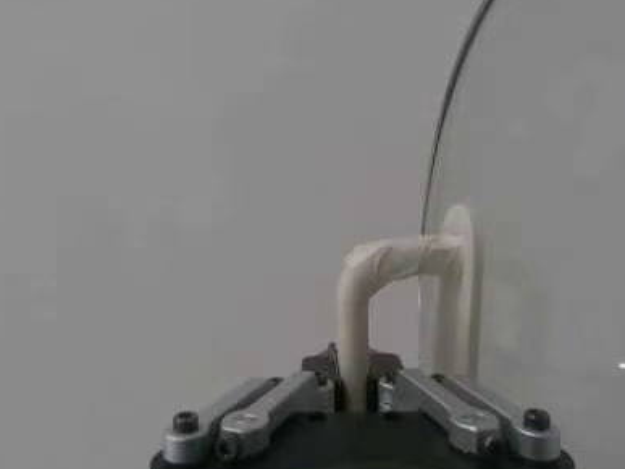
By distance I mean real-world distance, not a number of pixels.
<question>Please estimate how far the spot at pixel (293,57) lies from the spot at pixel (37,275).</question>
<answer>about 11.3 inches</answer>
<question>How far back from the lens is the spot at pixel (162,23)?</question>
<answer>about 17.9 inches</answer>
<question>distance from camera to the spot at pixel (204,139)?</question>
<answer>about 17.6 inches</answer>
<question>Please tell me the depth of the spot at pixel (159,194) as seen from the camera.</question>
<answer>about 17.7 inches</answer>
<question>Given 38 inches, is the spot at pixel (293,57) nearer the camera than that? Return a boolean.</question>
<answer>true</answer>
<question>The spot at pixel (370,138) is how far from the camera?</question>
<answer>about 16.9 inches</answer>
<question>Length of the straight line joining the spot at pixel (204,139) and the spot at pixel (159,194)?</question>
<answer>about 2.4 inches</answer>
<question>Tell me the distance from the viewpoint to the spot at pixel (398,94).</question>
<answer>about 16.8 inches</answer>
